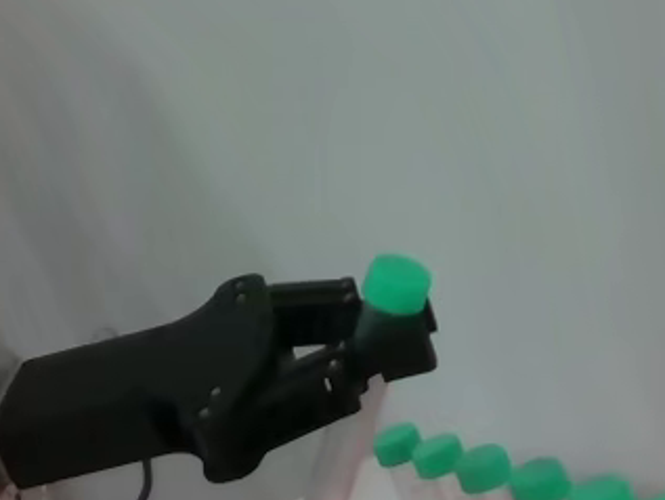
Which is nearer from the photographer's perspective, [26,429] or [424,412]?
[26,429]

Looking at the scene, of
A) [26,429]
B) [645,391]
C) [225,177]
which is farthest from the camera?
[225,177]

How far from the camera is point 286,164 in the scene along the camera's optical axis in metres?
0.856

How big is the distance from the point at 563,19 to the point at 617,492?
0.251 meters

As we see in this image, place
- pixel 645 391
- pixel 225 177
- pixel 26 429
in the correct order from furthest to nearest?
pixel 225 177
pixel 645 391
pixel 26 429

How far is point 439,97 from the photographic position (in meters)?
0.690

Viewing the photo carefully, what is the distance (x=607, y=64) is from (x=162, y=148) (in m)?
0.498

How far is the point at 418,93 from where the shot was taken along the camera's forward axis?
27.74 inches

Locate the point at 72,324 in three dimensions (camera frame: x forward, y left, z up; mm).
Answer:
(1349, 268, -76)

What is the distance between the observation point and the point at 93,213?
118.0 centimetres

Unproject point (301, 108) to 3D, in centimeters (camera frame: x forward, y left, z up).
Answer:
(81.1, 2.0, 9.1)

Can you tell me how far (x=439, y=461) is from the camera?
0.535 m

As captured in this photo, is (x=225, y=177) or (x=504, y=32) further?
(x=225, y=177)

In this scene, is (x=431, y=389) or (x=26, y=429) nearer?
(x=26, y=429)

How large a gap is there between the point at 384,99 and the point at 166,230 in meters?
0.376

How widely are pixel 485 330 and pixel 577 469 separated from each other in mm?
94

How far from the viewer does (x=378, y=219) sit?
79.0 cm

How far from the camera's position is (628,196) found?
1.979 ft

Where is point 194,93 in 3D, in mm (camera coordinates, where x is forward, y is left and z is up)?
(922, 100, 113)

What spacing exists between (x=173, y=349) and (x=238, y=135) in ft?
1.436

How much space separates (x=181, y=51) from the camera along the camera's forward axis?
912 millimetres

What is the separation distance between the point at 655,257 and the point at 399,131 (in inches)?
7.39

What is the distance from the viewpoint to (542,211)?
0.658 metres
